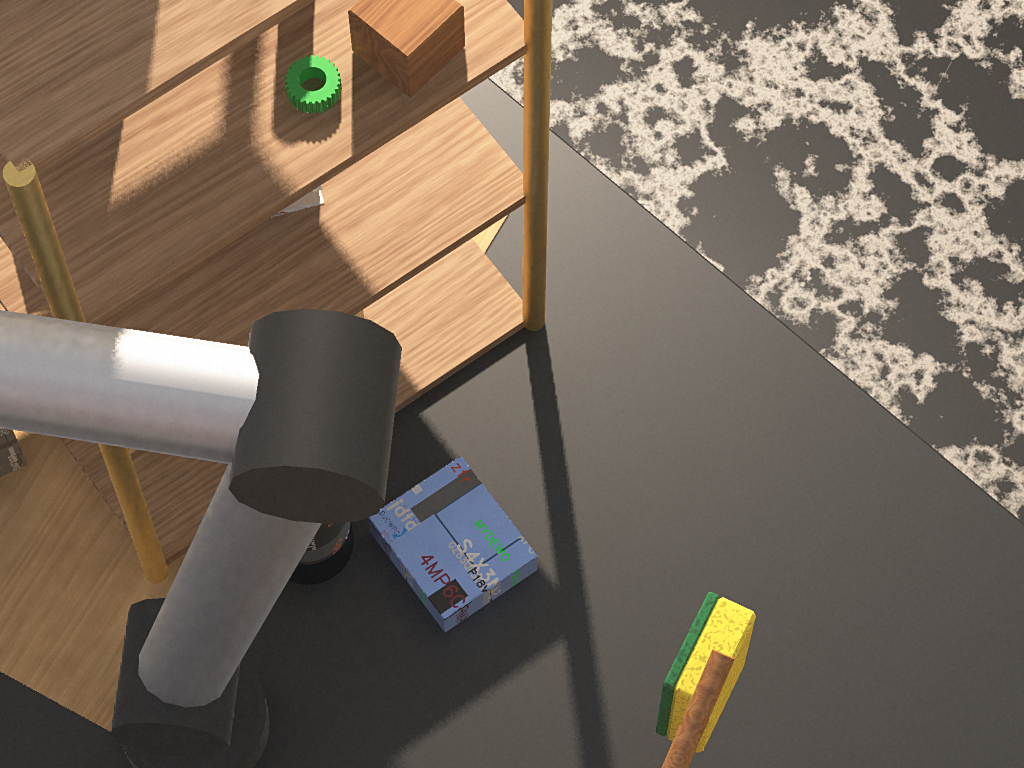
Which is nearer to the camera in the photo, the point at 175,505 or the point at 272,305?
the point at 272,305

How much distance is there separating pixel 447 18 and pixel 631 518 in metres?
0.470

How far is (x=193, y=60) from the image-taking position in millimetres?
1404

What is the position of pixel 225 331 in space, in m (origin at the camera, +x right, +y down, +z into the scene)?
(-0.177, -0.032, 1.760)

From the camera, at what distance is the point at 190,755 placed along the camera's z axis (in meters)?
1.781

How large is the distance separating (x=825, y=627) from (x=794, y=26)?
1.251 m

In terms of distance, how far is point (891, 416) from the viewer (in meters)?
1.955

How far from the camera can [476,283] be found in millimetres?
1982

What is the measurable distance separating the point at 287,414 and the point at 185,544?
0.604 meters

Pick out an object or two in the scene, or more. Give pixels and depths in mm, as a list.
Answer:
- box (453, 543): 1888 mm
- sponge (704, 636): 1446 mm

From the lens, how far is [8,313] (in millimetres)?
1384

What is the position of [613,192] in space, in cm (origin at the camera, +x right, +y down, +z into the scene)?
(7.2, -13.6, 202.4)

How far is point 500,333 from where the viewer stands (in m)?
1.967

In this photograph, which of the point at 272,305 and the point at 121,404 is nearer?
the point at 121,404

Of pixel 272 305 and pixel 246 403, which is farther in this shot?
pixel 272 305

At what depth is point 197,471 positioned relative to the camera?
6.321 feet

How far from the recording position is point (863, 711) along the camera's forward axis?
187.2 centimetres
